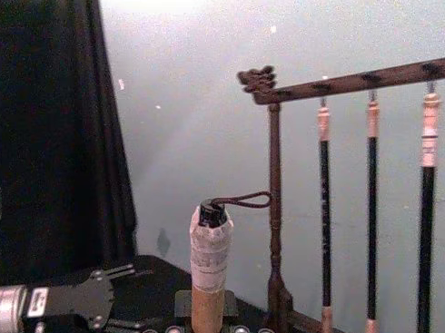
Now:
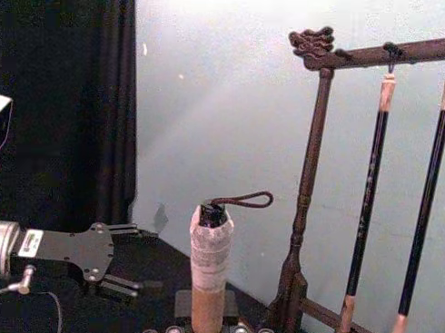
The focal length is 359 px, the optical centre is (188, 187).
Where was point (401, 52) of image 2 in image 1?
[329, 87]
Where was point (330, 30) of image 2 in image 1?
[270, 68]
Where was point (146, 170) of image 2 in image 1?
[142, 197]
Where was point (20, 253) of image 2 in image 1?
[30, 313]
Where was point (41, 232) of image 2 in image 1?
[46, 289]
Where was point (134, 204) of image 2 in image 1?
[137, 230]
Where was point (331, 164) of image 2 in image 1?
[304, 177]
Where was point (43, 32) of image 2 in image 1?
[23, 86]
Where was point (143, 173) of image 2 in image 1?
[139, 201]
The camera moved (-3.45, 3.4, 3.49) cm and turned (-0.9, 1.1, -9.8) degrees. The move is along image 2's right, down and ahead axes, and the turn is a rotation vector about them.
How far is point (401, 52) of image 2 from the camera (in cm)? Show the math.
Match in image 1: (329, 87)
Lens distortion: small
Corrected for the turn = (329, 87) rotated by (0.9, -1.1, 9.8) degrees = (337, 107)
Parallax in x = 337 - 401 = -64 px
Pixels from centre = 337 - 188 = 149 px
Depth = (focal length * move right - pixels from centre * move ahead) / parallax = (359 * (-3.45) - 149 * 3.49) / (-64) = (-1238.55 - 520.01) / (-64) = -1758.56 / (-64) = 27.5 cm
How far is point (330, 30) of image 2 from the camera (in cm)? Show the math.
Match in image 1: (270, 68)
Lens distortion: small
Corrected for the turn = (270, 68) rotated by (0.9, -1.1, 9.8) degrees = (283, 77)
Parallax in x = 283 - 330 = -47 px
Pixels from centre = 283 - 188 = 95 px
Depth = (focal length * move right - pixels from centre * move ahead) / parallax = (359 * (-3.45) - 95 * 3.49) / (-47) = (-1238.55 - 331.55) / (-47) = -1570.1 / (-47) = 33.4 cm
